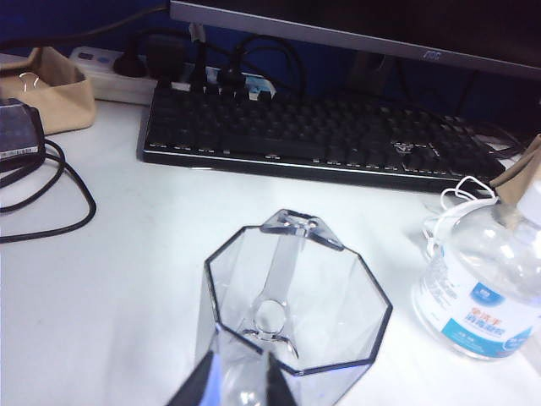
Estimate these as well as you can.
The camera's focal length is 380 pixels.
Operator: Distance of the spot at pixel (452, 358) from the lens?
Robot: ~11.1 inches
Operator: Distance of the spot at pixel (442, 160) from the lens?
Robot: ~18.7 inches
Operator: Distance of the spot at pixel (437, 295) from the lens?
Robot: ~11.2 inches
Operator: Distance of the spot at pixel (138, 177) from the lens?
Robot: ~14.7 inches
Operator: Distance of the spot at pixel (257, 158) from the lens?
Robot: ~16.2 inches
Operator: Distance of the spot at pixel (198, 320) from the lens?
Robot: ~10.2 inches
